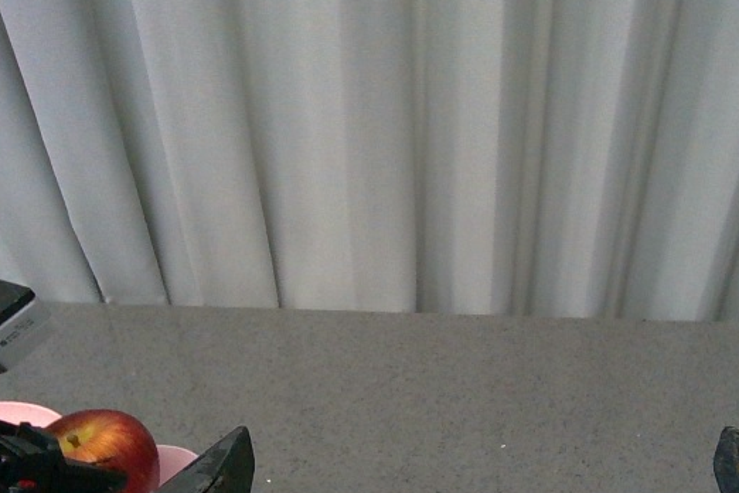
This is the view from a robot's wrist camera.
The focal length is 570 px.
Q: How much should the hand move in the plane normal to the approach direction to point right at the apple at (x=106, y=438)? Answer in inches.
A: Left: 9 inches; down: 7 inches.
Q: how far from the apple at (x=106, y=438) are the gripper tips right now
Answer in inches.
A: 14 inches.
